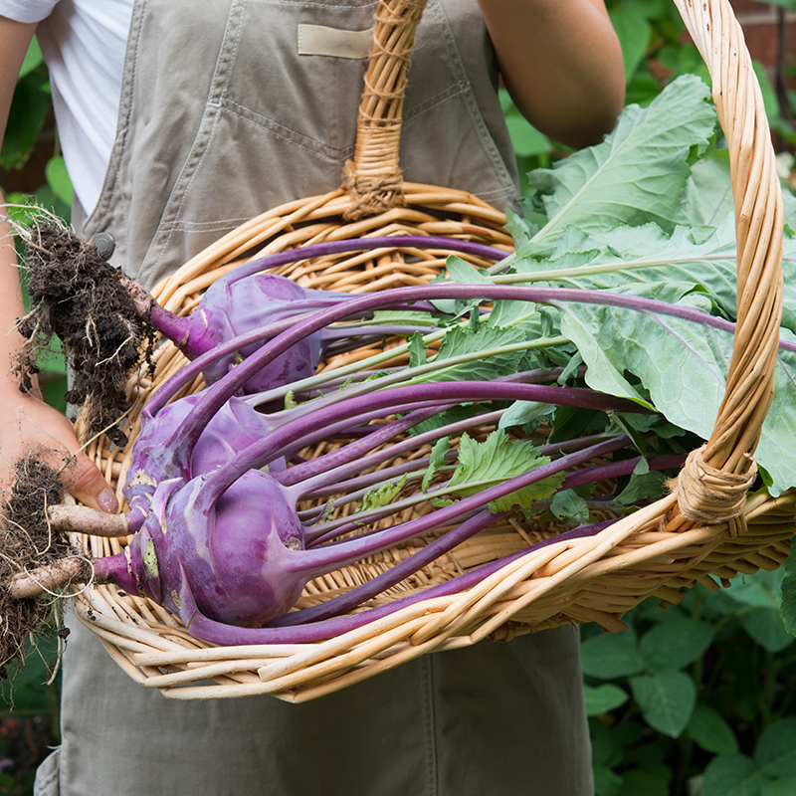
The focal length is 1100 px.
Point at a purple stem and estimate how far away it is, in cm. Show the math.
Pixel: (359, 618)
Endpoints: (195, 636), (613, 522)
Size in the image = √((613 − 195)² + (636 − 522)²) = 433 px
Physical size ≈ 21.6 cm
Distance from the camera = focal length × physical size ÷ size in the image = 1100 × 21.6 ÷ 433 = 54.9 cm
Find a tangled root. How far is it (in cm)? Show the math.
Pixel: (82, 322)
Endpoints: (42, 217), (125, 442)
Size in the image = √((125 − 42)² + (442 − 217)²) = 240 px
Physical size ≈ 13.3 cm
Distance from the camera = focal length × physical size ÷ size in the image = 1100 × 13.3 ÷ 240 = 61.0 cm
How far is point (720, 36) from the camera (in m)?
0.536
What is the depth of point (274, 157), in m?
0.723
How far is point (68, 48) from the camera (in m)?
0.708
